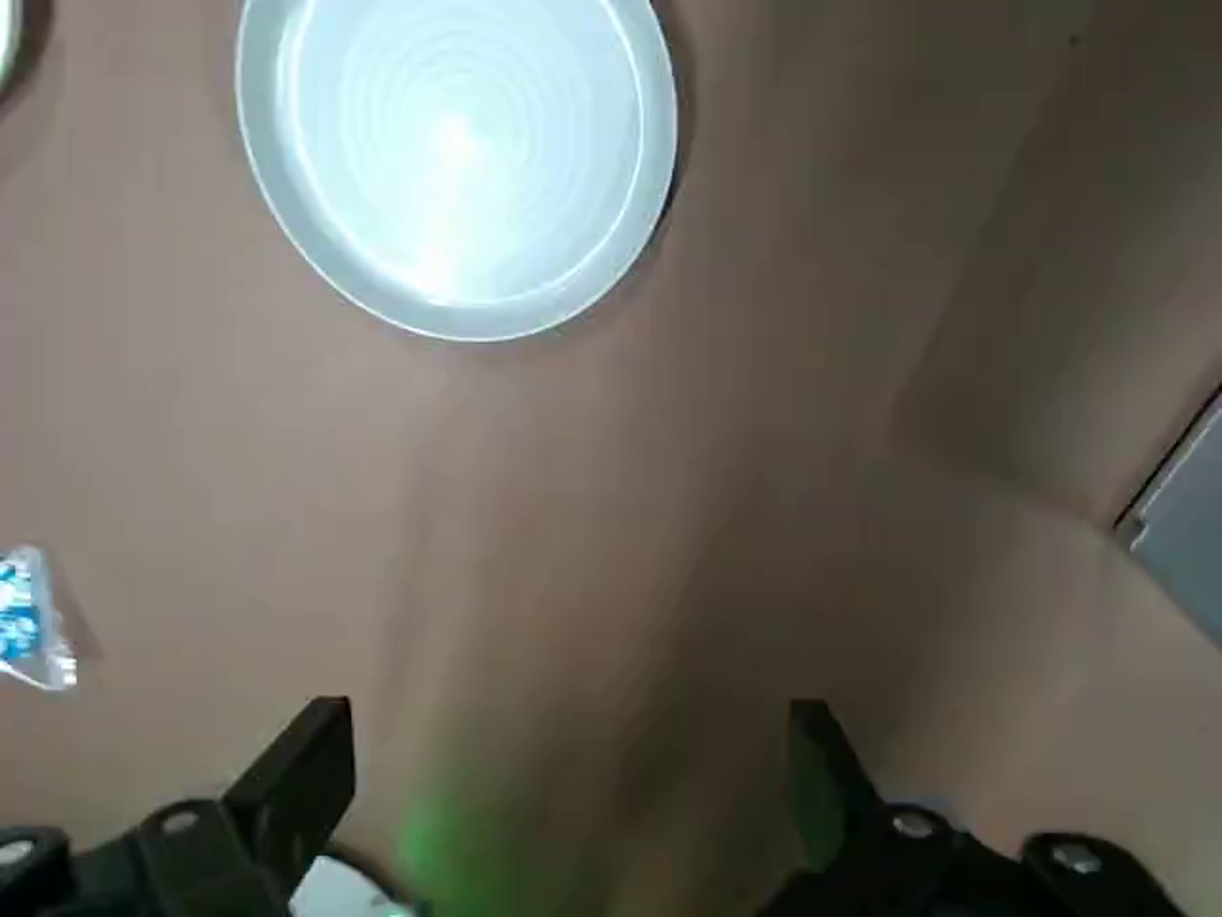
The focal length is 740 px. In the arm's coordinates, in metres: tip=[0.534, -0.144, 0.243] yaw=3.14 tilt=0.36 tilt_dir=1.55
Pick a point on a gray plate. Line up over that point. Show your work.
Gray plate: at (459, 153)
Spot straight below the gripper: (608, 343)
Gap right in the picture ≈ -0.064 m
Gap up in the picture ≈ 0.090 m
Picture right, in the arm's axes = (cos(yaw), sin(yaw)) = (cos(3.14), sin(3.14)) = (-1.000, 0.002)
Picture up, in the arm's axes = (-sin(yaw), cos(yaw)) = (-0.002, -1.000)
Move = gap right × picture right + gap up × picture up = -0.064 × (-1.000, 0.002) + 0.090 × (-0.002, -1.000) = (0.064, -0.090) m
New position = tip + move = (0.534, -0.144) + (0.064, -0.090) = (0.598, -0.234) m
Distance to move = √(0.064² + (-0.090)²) = 0.110 m
Lined up before moving (within 0.02 m)? 0.110 ≥ 0.02, so no
